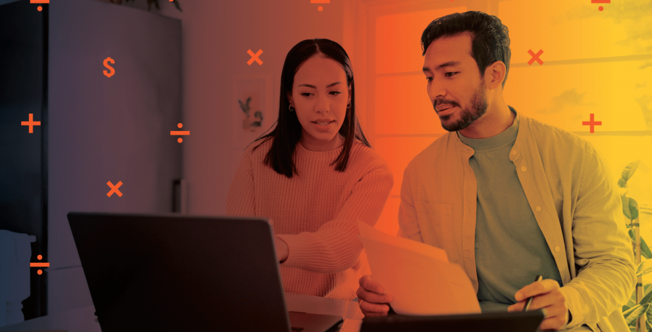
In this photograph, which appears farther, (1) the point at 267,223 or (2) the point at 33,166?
(2) the point at 33,166

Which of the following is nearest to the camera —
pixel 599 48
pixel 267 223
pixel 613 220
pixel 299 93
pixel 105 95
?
pixel 267 223

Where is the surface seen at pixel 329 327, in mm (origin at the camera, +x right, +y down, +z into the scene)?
(7, 301, 886)

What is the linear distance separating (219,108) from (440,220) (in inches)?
73.8

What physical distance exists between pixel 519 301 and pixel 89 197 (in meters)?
2.21

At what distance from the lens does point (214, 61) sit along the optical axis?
2867mm

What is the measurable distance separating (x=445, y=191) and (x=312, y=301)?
49 centimetres

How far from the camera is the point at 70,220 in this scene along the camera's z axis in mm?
750

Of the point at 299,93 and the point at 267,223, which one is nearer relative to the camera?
the point at 267,223

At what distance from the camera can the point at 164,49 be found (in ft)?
9.31

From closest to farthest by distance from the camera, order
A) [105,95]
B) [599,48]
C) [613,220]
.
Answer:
[613,220]
[599,48]
[105,95]

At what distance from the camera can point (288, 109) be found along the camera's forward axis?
153cm

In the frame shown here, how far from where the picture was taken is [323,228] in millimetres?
1268

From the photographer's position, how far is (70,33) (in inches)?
92.5

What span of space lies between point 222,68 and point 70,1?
847 millimetres

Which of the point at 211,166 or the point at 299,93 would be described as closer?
the point at 299,93

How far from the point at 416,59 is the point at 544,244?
4.86 feet

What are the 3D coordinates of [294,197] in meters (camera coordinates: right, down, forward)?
(-0.10, 0.10, 1.48)

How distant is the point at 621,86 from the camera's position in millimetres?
2090

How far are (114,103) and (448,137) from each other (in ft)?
6.27

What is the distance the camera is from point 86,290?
2.41m

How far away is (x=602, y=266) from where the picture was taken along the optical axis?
1.11 m

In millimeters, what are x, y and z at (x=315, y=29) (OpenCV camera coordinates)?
(-54, -725, 2509)
